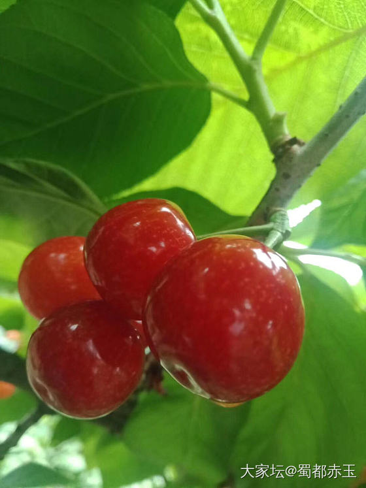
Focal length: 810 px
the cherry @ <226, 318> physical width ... 2 cm
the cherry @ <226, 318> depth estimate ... 10 cm
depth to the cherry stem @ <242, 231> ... 11 cm
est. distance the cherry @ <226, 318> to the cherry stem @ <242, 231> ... 2 cm
